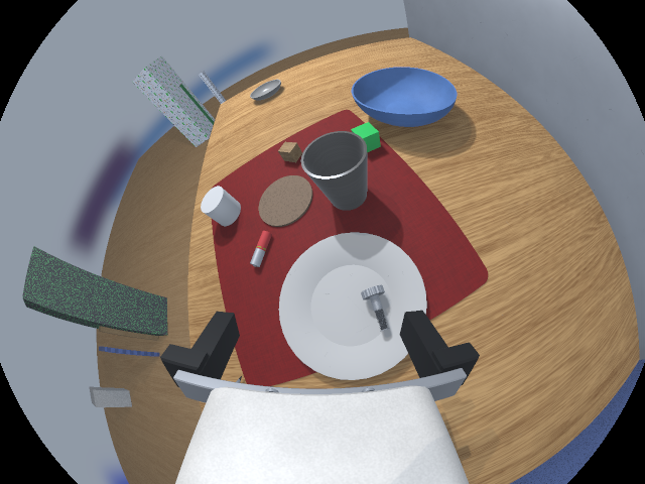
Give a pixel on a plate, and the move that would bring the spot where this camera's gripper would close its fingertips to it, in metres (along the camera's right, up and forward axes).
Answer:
(339,309), offset (0.020, -0.027, 0.116)

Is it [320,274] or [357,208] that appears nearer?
[320,274]

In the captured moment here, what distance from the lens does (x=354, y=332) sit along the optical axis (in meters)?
0.215

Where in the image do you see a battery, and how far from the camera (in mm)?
(261, 248), 283 mm

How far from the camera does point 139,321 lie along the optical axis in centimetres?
119.6

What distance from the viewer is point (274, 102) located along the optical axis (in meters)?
0.475

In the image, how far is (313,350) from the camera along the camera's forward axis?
213 mm

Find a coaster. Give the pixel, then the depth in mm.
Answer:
(285,201), 313 mm

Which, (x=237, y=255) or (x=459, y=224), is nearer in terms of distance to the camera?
(x=459, y=224)

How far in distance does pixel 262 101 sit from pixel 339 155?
1.398 ft

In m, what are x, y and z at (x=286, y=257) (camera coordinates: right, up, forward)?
(-0.047, -0.021, 0.280)

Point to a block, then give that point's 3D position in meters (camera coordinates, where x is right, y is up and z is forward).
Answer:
(290,151), at (-0.051, 0.146, 0.324)

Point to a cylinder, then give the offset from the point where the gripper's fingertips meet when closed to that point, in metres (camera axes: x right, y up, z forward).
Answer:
(221,206), offset (-0.155, 0.103, 0.188)

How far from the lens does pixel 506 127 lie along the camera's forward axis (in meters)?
0.249

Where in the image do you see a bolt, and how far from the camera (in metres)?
(376, 304), 0.203 metres

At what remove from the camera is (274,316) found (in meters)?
0.254

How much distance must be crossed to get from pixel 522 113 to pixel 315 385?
23.93 inches

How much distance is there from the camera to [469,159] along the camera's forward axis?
0.252m

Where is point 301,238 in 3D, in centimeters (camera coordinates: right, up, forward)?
(-2.8, 0.5, 28.4)

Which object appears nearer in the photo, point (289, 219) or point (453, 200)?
point (453, 200)

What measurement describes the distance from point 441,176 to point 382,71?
256 millimetres

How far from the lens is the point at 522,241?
18.8 cm

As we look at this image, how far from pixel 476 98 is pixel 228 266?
575 mm
